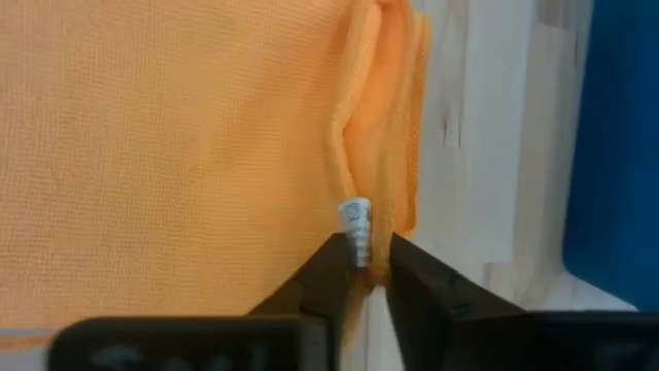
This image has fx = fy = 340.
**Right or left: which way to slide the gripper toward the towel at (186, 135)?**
left

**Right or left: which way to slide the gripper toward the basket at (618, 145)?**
right

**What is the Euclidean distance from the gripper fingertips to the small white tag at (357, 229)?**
0.3 inches

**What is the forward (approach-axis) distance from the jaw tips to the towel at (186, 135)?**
1.8 inches

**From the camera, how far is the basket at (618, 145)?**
7.6 inches

